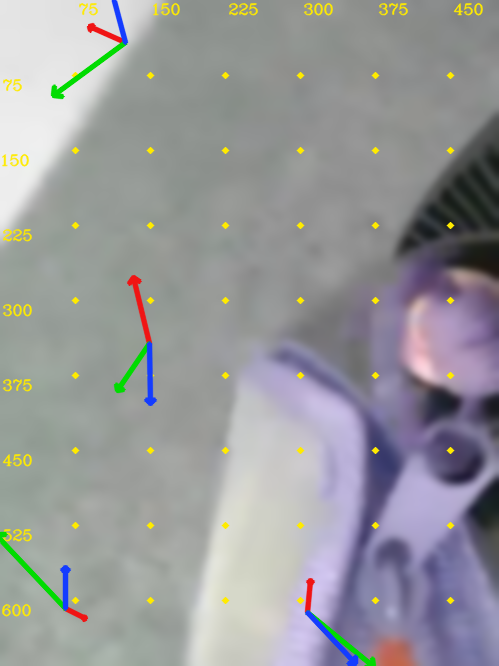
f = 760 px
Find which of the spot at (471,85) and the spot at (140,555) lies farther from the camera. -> the spot at (140,555)
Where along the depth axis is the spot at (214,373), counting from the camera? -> 34.2 centimetres
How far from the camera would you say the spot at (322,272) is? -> 31.8 centimetres
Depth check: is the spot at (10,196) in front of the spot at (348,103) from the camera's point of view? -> no
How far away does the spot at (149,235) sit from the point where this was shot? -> 38.8 centimetres
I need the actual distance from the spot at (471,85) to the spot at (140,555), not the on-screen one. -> 24.3 centimetres
